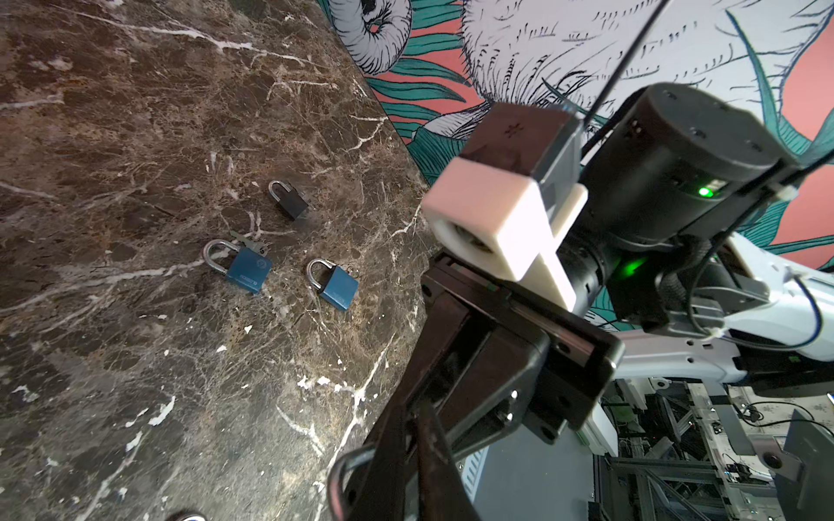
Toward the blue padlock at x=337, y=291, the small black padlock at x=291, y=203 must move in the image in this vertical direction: down.
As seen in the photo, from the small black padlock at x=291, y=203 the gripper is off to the right.
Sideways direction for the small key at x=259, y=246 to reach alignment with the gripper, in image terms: right.
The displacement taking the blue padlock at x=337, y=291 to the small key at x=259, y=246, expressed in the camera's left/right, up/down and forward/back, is 0.078m left, 0.053m up and 0.041m back.
